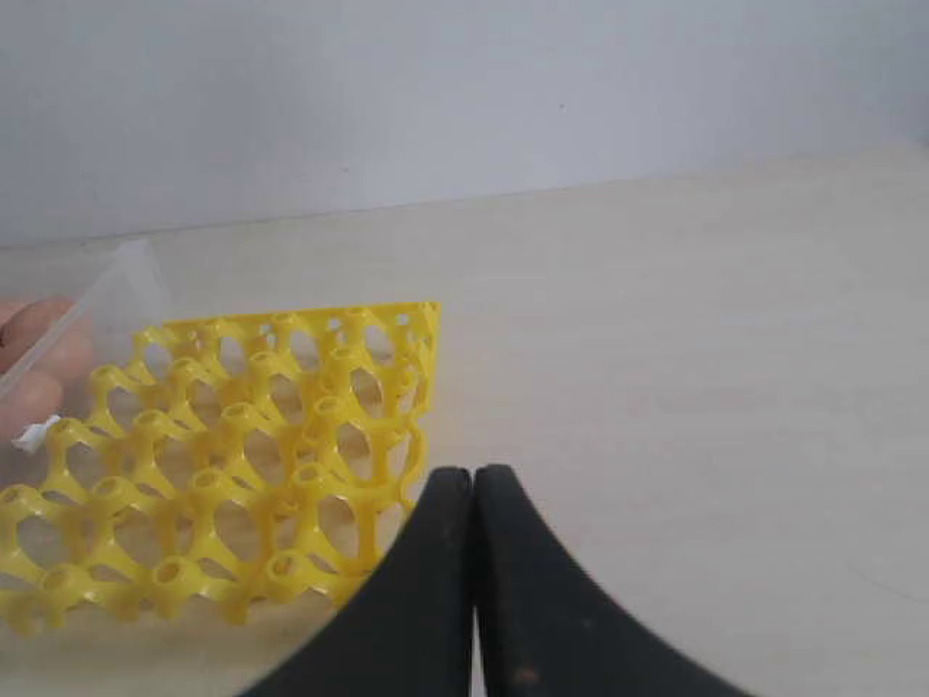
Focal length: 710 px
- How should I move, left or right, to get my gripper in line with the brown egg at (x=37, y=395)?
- left
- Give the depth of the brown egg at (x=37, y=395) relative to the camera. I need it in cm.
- about 41.4 cm
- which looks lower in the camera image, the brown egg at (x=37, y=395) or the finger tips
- the finger tips
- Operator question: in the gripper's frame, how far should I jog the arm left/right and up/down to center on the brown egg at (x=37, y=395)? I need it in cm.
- left 24.2 cm, then down 11.1 cm
